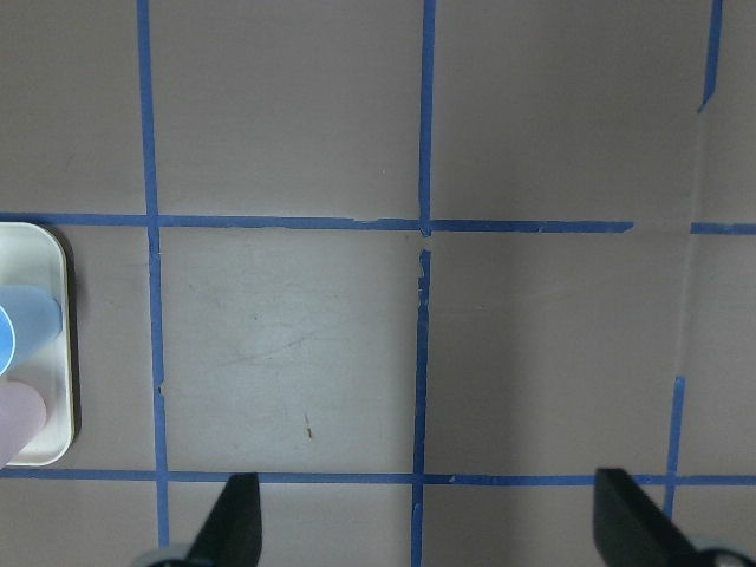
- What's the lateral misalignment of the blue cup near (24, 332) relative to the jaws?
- 0.296 m left
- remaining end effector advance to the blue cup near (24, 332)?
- 0.268 m
